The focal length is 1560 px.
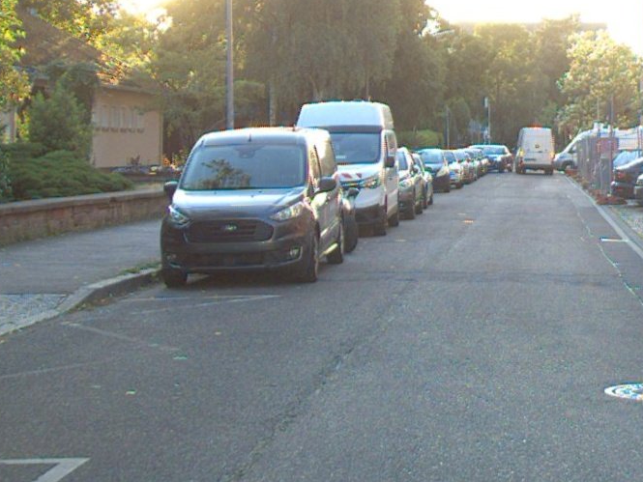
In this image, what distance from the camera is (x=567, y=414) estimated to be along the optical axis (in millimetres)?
9082

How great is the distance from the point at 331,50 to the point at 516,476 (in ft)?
172

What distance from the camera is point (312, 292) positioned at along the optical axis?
17.7 meters

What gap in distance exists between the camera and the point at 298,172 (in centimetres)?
2034

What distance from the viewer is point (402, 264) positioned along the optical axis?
21.5m

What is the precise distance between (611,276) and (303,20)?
41.9 m

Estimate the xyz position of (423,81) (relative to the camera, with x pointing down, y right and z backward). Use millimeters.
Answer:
(-7652, 5088, -78730)

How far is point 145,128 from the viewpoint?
6179 cm

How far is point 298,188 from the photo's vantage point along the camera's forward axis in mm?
20116

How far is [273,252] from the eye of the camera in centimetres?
1804

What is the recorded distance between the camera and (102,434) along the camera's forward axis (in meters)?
9.02

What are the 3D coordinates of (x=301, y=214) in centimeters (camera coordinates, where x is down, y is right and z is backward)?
(-30, -23, -1845)

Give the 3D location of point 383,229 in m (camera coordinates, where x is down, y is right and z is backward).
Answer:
(-0.20, 1.13, -28.78)

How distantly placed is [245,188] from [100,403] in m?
9.35

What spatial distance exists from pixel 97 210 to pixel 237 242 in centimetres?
966

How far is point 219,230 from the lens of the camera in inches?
711
